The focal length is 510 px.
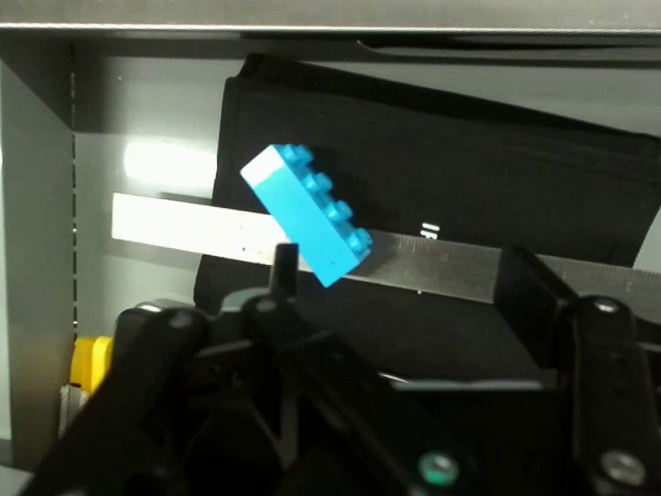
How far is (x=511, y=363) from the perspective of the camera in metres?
0.262

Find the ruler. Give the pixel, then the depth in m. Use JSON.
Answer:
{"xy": [179, 224], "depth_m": 0.251}

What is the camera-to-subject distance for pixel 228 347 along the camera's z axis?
0.112 m

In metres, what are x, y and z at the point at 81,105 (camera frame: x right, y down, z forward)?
(-0.149, -0.086, 0.298)

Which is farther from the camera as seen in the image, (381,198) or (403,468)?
(381,198)

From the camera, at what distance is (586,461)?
2.79 inches

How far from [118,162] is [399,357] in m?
0.201

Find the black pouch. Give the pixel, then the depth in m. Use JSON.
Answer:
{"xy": [454, 155], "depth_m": 0.265}

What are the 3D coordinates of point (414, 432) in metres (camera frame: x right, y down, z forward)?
(0.012, 0.027, 0.073)

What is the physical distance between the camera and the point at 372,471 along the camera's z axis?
0.074 m

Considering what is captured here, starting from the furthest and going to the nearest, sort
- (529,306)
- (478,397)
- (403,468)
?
(529,306) > (478,397) > (403,468)

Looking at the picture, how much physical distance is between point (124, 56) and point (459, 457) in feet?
0.960

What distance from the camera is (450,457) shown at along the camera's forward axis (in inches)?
2.72

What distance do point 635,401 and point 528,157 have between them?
0.192m

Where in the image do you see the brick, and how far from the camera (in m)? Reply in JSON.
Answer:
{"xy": [306, 214], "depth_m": 0.227}

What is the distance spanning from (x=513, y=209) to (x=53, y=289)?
271mm

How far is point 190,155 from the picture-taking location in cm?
29.1

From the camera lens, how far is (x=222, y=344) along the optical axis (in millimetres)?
113

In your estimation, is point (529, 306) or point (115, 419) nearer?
point (115, 419)

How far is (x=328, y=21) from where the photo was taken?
188mm
